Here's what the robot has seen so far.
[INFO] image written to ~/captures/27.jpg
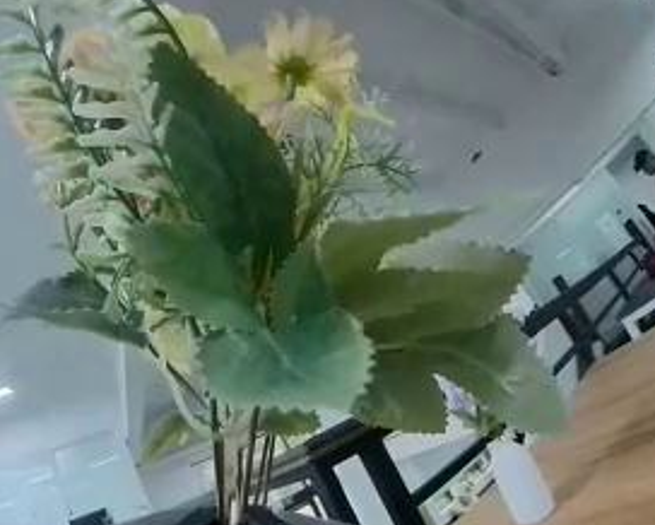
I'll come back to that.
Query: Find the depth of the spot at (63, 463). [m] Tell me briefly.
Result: Depth: 3.6 m.
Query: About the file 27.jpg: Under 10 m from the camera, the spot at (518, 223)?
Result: Yes.
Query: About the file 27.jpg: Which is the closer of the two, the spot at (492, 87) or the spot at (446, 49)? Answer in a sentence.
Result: The spot at (446, 49) is closer to the camera.
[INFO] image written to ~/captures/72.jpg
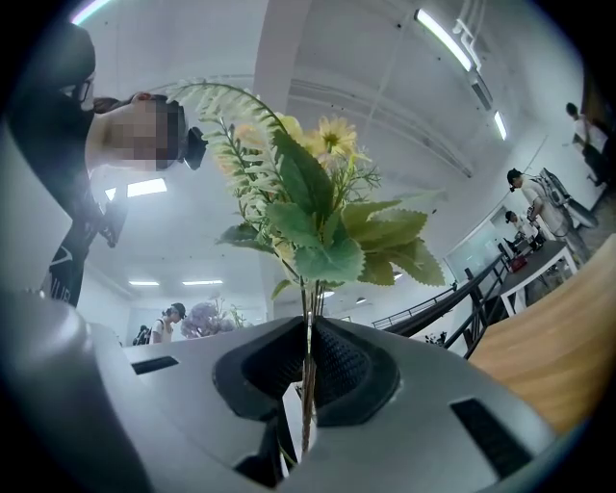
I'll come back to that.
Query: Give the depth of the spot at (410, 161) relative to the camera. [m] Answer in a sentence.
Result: I'd say 2.4 m.
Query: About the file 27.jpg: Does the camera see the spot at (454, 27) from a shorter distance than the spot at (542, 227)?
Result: Yes.
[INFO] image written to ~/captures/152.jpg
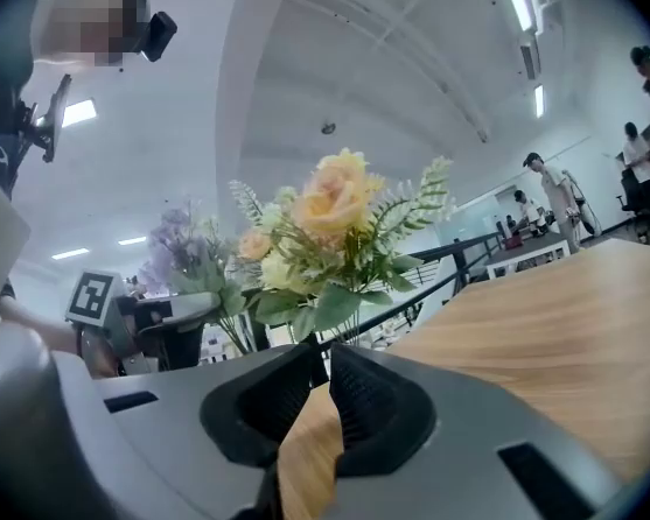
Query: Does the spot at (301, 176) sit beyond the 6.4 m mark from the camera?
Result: No.
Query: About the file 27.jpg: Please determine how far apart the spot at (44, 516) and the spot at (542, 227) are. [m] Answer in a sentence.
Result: That's roughly 8.6 m.
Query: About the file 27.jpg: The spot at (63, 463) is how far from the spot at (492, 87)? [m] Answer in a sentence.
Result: It's about 7.5 m.
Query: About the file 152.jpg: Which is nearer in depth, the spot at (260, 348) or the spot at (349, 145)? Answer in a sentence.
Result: The spot at (260, 348) is nearer.
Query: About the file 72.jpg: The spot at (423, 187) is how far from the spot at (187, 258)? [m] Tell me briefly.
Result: Straight line: 7.1 m.
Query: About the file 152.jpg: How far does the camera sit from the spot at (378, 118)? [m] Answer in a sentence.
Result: It's roughly 2.5 m from the lens.
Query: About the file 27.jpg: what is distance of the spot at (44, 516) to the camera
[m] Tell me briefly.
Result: Estimated at 3.0 m.
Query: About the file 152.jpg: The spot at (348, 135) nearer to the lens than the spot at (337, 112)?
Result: No.
